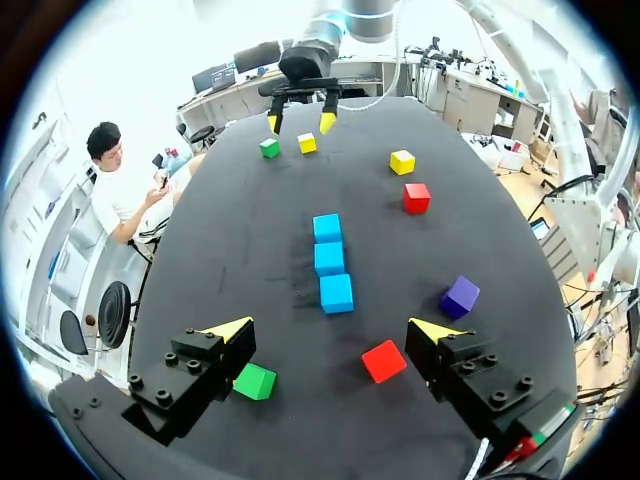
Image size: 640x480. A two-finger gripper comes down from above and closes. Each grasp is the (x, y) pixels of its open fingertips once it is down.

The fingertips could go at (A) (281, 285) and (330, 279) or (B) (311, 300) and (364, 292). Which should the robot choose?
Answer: B

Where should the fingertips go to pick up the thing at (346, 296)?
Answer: [[314, 299], [361, 295]]

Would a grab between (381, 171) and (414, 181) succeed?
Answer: No

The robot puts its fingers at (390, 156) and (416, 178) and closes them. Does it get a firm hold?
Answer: Yes

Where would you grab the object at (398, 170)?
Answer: [[385, 160], [418, 173]]

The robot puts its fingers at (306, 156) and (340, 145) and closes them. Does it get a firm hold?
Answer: No

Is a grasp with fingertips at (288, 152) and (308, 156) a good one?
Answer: No

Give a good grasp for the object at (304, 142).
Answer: [[295, 149], [319, 144]]

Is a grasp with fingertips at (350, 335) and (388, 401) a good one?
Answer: Yes

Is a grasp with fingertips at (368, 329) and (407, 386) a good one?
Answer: Yes

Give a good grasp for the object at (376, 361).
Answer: [[356, 376], [404, 348]]

